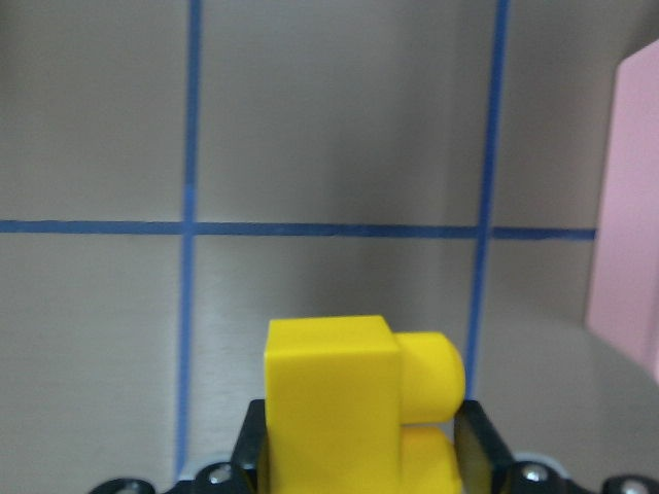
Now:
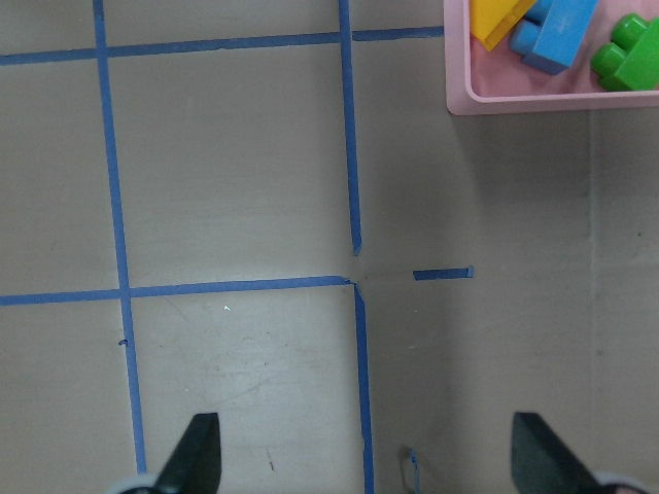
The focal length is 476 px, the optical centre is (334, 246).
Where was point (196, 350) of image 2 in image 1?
out of view
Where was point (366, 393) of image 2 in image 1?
out of view
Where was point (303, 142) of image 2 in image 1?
hidden
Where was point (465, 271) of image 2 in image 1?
out of view
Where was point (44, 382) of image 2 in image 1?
out of view
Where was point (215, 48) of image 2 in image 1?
[326, 232]
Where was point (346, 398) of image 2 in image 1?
out of view
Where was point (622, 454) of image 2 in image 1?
out of view
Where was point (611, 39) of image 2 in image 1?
out of view
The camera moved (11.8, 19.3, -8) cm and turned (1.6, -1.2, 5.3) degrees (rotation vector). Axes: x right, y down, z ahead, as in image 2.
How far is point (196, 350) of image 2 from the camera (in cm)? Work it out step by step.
In image 1: out of view, so can't triangulate
Estimated depth ≈ 49.5 cm
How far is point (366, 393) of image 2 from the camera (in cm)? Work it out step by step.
In image 1: out of view, so can't triangulate
Estimated depth ≈ 49.8 cm
